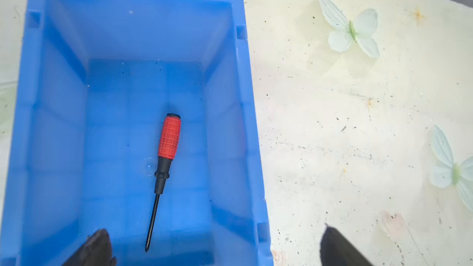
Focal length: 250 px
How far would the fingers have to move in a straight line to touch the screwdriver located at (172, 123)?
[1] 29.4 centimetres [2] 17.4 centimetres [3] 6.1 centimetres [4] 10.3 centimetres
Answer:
2
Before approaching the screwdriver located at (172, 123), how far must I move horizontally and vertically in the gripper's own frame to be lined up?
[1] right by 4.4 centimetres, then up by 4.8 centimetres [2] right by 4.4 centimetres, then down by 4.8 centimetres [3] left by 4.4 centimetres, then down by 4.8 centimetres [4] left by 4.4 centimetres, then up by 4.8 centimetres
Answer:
3
